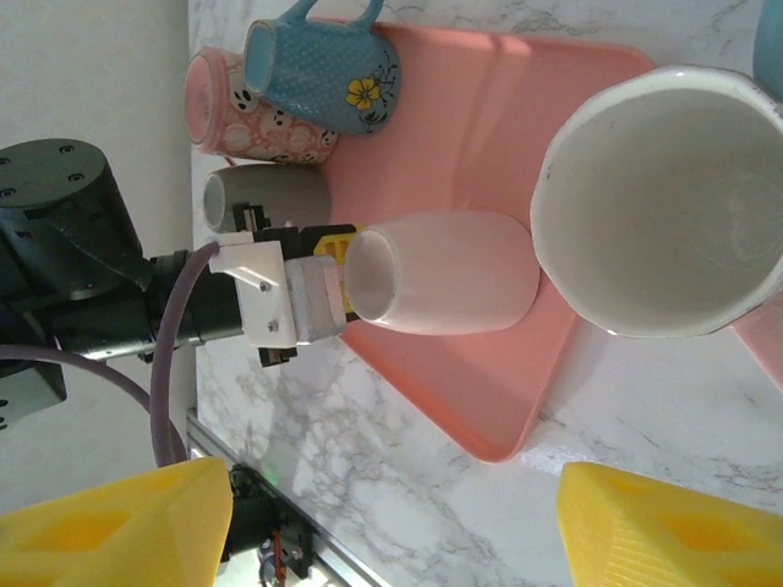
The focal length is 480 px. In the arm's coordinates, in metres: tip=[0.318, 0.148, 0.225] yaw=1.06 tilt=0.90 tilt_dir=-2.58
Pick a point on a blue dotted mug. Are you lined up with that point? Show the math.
Blue dotted mug: at (324, 61)
Spot straight below the gripper: (719, 357)
Offset right in the image ~ -0.227 m
Offset up in the image ~ 0.193 m
Image right, in the arm's axes = (cos(yaw), sin(yaw)) = (cos(1.06), sin(1.06)) = (0.489, 0.872)
Image up, in the arm's axes = (-sin(yaw), cos(yaw)) = (-0.872, 0.489)
Move = offset right * image right + offset up * image up = -0.227 * (0.489, 0.872) + 0.193 * (-0.872, 0.489) = (-0.279, -0.104) m
New position = tip + move = (0.318, 0.148) + (-0.279, -0.104) = (0.039, 0.044) m
Length of the move = sqrt((-0.279)**2 + (-0.104)**2) = 0.298 m
Lined up (within 0.02 m)? 0.298 >= 0.02, so no
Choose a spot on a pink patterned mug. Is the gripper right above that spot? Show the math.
Pink patterned mug: at (245, 118)
Spot straight below the gripper: (719, 357)
Offset right in the image ~ -0.309 m
Offset up in the image ~ 0.167 m
Image right, in the arm's axes = (cos(yaw), sin(yaw)) = (cos(1.06), sin(1.06)) = (0.489, 0.872)
Image up, in the arm's axes = (-sin(yaw), cos(yaw)) = (-0.872, 0.489)
Move = offset right * image right + offset up * image up = -0.309 * (0.489, 0.872) + 0.167 * (-0.872, 0.489) = (-0.297, -0.188) m
New position = tip + move = (0.318, 0.148) + (-0.297, -0.188) = (0.021, -0.040) m
Length of the move = sqrt((-0.297)**2 + (-0.188)**2) = 0.352 m
Lined up (within 0.02 m)? 0.352 >= 0.02, so no
